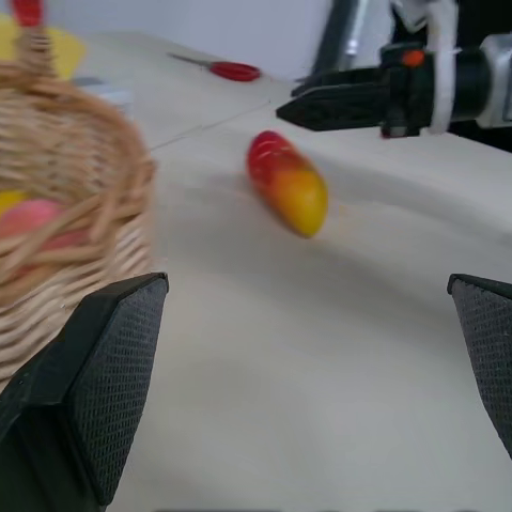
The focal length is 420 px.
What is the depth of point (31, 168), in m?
0.24
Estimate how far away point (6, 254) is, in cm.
11.5
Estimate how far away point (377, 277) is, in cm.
30.4
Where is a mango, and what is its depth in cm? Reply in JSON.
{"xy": [289, 181], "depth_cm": 32.4}
